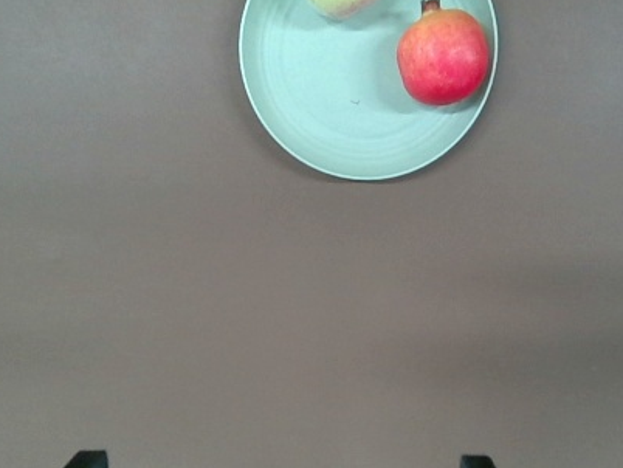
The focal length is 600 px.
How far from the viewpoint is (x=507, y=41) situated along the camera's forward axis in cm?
54.5

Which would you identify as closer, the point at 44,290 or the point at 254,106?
the point at 254,106

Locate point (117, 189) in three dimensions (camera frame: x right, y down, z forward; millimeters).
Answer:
(-188, -43, 587)

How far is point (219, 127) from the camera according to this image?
0.572 meters

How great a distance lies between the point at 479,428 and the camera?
0.614m

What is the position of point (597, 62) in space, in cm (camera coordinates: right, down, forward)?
(26.2, -15.7, 54.3)

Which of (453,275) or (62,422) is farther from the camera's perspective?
(62,422)

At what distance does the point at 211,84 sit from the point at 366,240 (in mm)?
208

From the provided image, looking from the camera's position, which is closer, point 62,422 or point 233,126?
point 233,126

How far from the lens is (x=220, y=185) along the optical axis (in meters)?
0.581

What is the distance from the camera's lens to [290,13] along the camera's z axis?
0.542 metres

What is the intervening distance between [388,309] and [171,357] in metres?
0.227

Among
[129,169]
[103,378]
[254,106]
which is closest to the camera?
[254,106]

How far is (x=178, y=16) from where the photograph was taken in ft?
1.821

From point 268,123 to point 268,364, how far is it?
0.243 m

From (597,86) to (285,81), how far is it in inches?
11.31

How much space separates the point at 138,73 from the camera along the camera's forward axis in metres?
0.566

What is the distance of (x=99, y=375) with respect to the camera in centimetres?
62.4

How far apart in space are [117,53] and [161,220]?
16.1 cm

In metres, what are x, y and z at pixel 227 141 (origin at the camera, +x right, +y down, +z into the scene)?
(-0.080, -0.087, 0.574)

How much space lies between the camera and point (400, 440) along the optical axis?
0.621 meters

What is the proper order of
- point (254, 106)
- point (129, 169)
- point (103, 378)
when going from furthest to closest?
point (103, 378)
point (129, 169)
point (254, 106)

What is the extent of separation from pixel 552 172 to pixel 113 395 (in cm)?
49.6
